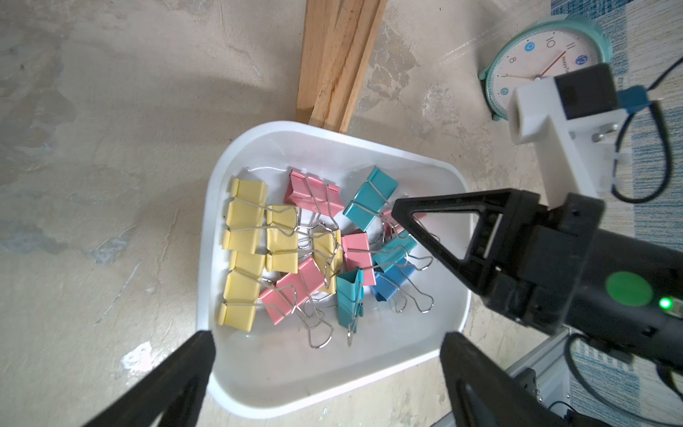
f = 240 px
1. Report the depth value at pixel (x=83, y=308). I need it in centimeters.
~14.3 centimeters
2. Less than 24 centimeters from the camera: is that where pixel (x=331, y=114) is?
Yes
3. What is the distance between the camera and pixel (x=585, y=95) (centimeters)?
~14.1 centimeters
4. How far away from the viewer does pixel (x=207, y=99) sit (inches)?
~7.0 inches
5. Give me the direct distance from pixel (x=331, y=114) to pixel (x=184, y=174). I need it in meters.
~0.112 meters
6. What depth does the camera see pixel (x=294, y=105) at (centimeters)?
~21.2 centimeters
